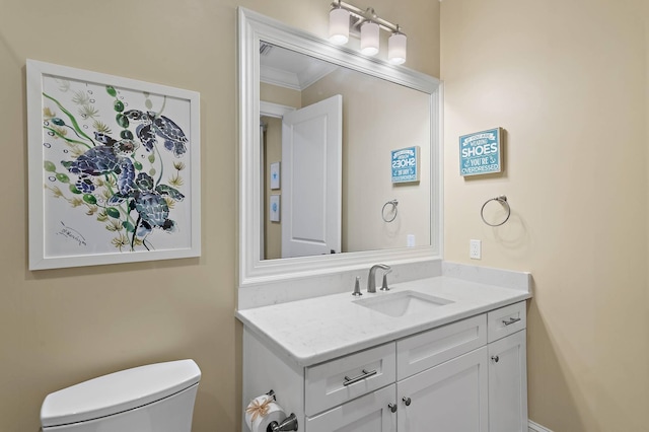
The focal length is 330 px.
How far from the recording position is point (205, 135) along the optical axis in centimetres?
141

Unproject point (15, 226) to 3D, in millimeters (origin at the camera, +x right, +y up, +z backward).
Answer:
(-1003, -35, -1088)

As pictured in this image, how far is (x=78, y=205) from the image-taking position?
3.84 ft

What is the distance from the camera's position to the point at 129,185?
4.12 feet

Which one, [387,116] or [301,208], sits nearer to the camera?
[301,208]

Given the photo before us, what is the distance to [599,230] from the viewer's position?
5.09 feet

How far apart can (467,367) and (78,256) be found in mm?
1625

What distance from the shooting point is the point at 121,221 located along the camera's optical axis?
1241mm

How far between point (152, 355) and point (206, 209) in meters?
0.60

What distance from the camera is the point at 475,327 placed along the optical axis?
153cm

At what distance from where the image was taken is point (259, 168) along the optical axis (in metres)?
1.54

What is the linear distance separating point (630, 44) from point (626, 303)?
3.74 ft

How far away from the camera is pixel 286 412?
1.13m

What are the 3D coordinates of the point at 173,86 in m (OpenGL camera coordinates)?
(-0.61, 0.52, -1.35)

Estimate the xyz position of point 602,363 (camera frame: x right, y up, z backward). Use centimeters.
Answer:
(129, -68, -155)

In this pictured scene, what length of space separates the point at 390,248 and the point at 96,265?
1.51 m

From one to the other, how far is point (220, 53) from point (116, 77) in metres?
0.43

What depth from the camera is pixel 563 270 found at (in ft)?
5.51

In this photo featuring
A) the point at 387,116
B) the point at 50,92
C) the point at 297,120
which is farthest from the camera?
the point at 387,116

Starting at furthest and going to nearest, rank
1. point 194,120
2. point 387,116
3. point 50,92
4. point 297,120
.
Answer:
point 387,116 > point 297,120 > point 194,120 > point 50,92

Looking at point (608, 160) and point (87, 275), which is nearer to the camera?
point (87, 275)

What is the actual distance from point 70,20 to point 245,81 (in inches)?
24.8
